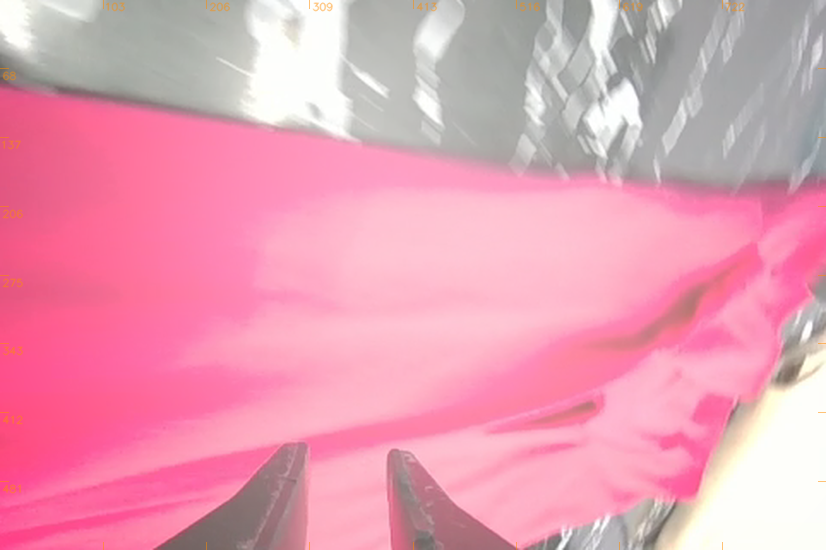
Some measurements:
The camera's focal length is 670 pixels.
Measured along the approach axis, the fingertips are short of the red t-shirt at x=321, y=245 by 2.3 inches.
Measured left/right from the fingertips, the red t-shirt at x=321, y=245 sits 0.3 inches to the left.
